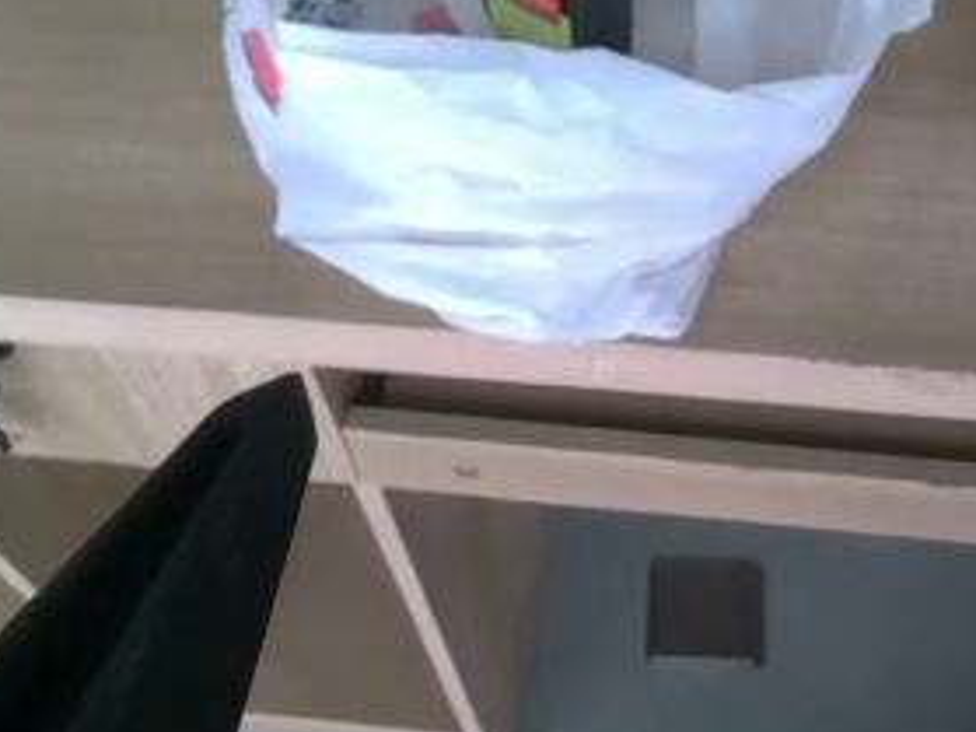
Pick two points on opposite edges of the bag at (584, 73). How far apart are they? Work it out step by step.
True size ≈ 22.1 cm
Opposite edges: (229, 73), (869, 73)
Size in the image = 869 - 229 = 640 px
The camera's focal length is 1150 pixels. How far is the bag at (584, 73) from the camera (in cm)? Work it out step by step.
Depth = focal length * true size / size in the image = 1150 * 22.1 / 640 = 39.7 cm
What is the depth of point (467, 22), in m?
0.492
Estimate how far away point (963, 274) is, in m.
0.436
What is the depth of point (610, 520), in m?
1.193
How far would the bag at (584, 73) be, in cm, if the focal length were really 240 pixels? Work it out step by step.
Depth = focal length * true size / size in the image = 240 * 22.1 / 640 = 8.3 cm
